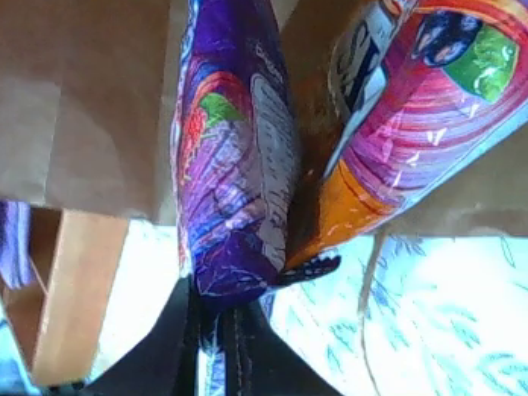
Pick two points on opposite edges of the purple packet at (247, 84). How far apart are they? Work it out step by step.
Physical size ≈ 2.7 cm
Endpoints: (178, 84), (287, 84)
Size in pixels = 287 - 178 = 109 px
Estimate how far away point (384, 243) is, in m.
0.234
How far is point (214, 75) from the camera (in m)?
0.135
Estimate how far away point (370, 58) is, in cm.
13.5
